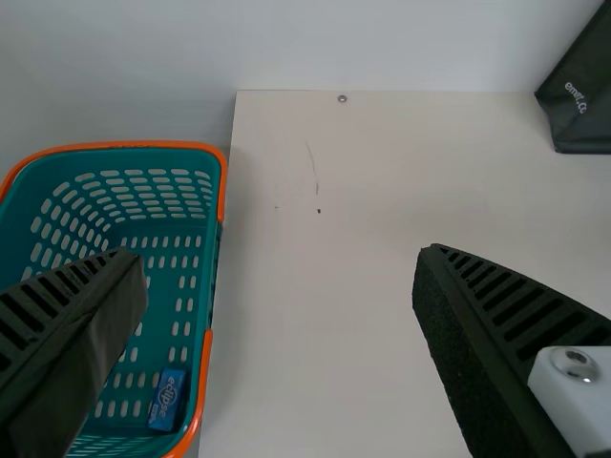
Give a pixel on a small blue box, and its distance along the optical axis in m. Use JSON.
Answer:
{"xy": [167, 399], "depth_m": 0.500}

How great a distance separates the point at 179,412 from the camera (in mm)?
498

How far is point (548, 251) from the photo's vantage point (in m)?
0.474

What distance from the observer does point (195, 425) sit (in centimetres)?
32.6

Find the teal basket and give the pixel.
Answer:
(199, 315)

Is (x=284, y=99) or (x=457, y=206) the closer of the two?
(x=457, y=206)

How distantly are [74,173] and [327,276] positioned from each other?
0.381m

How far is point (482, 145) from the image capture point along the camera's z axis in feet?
1.814

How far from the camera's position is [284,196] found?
513mm

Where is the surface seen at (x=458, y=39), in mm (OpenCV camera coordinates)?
(218, -262, 527)

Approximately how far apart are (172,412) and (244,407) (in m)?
0.162

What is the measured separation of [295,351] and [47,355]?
1.209ft

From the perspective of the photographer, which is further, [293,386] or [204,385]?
[293,386]

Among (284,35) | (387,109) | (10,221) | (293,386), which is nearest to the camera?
(293,386)

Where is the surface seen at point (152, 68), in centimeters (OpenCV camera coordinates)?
(-23.6, -23.8, 56.7)

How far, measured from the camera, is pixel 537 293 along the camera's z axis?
0.085 metres

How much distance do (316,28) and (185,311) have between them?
45.9 cm

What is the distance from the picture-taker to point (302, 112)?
1.917 ft

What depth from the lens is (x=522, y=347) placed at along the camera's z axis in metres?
0.074
